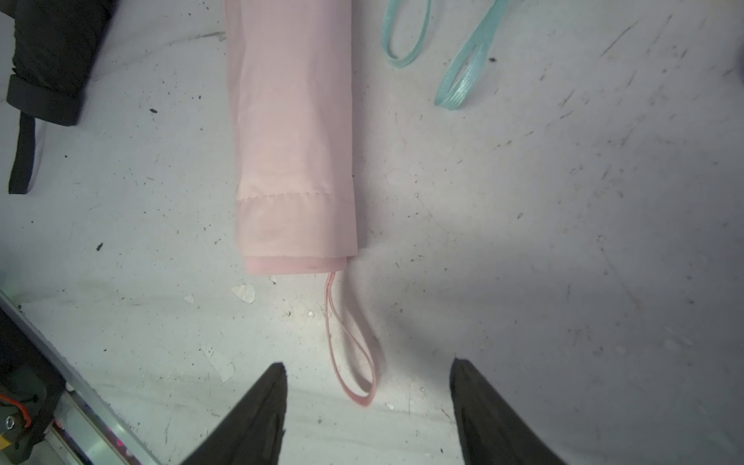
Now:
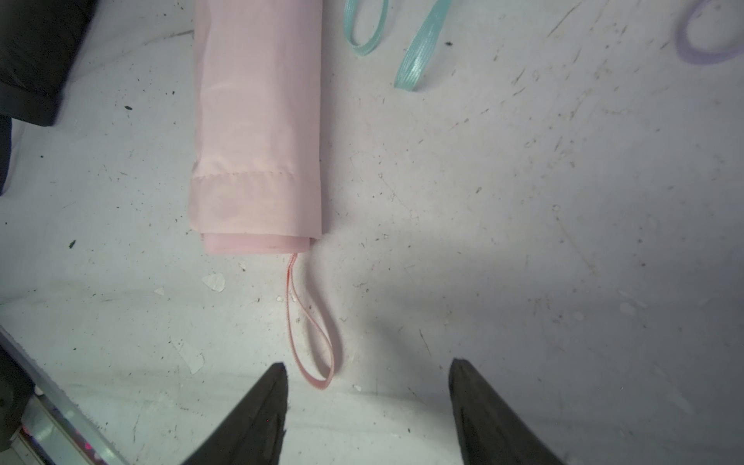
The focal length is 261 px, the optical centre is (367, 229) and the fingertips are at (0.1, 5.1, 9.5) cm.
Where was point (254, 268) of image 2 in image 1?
[285, 282]
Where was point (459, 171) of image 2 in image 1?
[499, 195]
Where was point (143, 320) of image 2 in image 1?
[172, 326]
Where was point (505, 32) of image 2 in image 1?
[554, 50]
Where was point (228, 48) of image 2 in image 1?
[266, 62]
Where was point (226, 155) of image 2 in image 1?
[263, 177]
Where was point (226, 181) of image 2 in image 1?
[264, 203]
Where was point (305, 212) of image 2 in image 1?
[341, 232]
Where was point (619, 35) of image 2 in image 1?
[679, 59]
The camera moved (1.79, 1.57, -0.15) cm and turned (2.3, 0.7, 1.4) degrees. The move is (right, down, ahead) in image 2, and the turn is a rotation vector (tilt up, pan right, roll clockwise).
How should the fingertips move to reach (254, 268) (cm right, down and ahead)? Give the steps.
In image 1: (285, 282)
Lens distortion: small
Corrected for the turn = (285, 282) rotated by (-2.3, -0.7, -1.4) degrees = (282, 295)
Parallax in x = 282 - 254 = 28 px
Pixels from centre = 282 - 367 = -85 px
Depth = (focal length * move right - pixels from centre * move ahead) / parallax = (261 * 1.79 - (-85) * (-0.15)) / 28 = (467.19 - 12.75) / 28 = 454.44 / 28 = 16.2 cm
Right of the camera = (x - centre x) * depth / focal length = (254 - 367) * 16.2 / 261 = -7.0 cm
Down from the camera = (y - centre y) * depth / focal length = (268 - 229) * 16.2 / 261 = 2.4 cm
From the fingertips = (right, down, depth) - fingertips = (-7.0, 2.4, 16.2) - (0.1, 5.1, 9.5) = (-7.1, -2.7, 6.7) cm
Between the fingers? no
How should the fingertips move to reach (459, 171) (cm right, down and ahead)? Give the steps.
In image 1: (499, 195)
Lens distortion: small
Corrected for the turn = (499, 195) rotated by (-2.3, -0.7, -1.4) degrees = (494, 203)
Parallax in x = 494 - 459 = 35 px
Pixels from centre = 494 - 367 = 127 px
Depth = (focal length * move right - pixels from centre * move ahead) / parallax = (261 * 1.79 - 127 * (-0.15)) / 35 = (467.19 - (-19.05)) / 35 = 486.24 / 35 = 13.9 cm
Right of the camera: about 4.9 cm
Down from the camera: about -2.8 cm
From the fingertips = (right, down, depth) - fingertips = (4.9, -2.8, 13.9) - (0.1, 5.1, 9.5) = (4.8, -7.9, 4.4) cm
Between the fingers? no
